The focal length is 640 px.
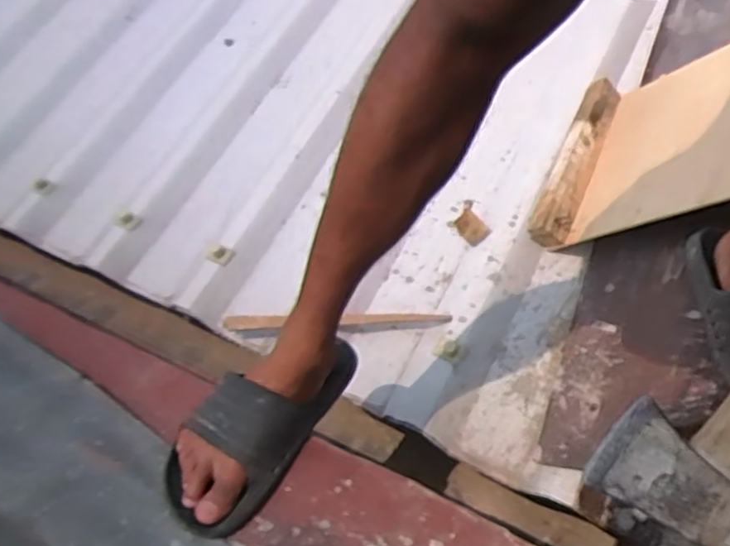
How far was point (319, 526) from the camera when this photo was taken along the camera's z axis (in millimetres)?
612

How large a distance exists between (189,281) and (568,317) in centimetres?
62.6

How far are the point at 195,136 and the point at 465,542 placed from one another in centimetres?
101.5

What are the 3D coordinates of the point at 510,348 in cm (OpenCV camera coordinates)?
(22.3, 11.7, 97.6)

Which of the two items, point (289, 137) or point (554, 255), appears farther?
point (289, 137)

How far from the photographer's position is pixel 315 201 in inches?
47.44

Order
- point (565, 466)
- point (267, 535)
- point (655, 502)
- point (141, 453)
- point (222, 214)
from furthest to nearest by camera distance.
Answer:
1. point (222, 214)
2. point (565, 466)
3. point (141, 453)
4. point (267, 535)
5. point (655, 502)

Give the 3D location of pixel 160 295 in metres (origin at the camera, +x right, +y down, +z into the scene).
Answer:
(-0.377, 0.042, 1.175)

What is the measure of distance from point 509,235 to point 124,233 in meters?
0.691

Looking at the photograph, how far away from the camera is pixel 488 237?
1069 millimetres

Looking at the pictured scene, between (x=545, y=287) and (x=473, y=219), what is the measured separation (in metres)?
0.168

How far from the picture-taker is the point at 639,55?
4.302ft

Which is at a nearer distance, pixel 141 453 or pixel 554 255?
pixel 141 453

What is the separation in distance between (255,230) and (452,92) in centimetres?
68.5

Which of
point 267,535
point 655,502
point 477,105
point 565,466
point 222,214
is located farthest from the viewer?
point 222,214

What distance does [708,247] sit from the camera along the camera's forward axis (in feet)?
2.582

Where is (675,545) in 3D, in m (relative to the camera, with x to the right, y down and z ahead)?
(0.394, 0.346, 0.792)

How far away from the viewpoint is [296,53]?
1.423 meters

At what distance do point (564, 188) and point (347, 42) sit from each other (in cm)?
61.9

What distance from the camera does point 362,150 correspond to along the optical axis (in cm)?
55.5

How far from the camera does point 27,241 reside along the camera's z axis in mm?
1441

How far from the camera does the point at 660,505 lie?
12.87 inches

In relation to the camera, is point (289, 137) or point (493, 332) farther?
point (289, 137)
